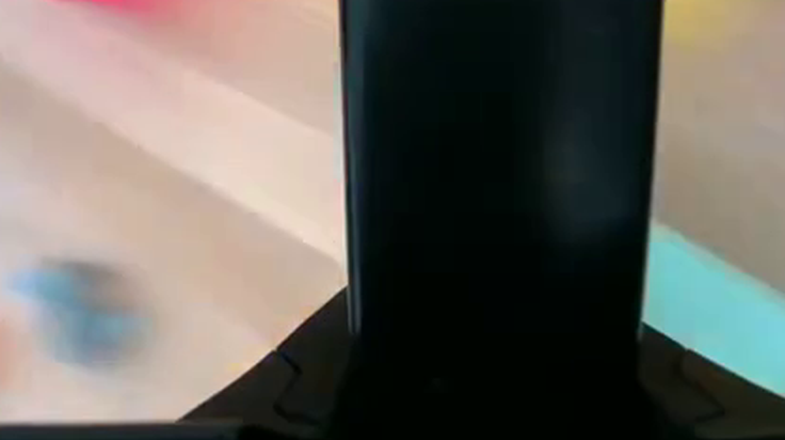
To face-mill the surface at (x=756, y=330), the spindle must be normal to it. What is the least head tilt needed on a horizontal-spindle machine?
90°
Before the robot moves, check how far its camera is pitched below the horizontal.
62°
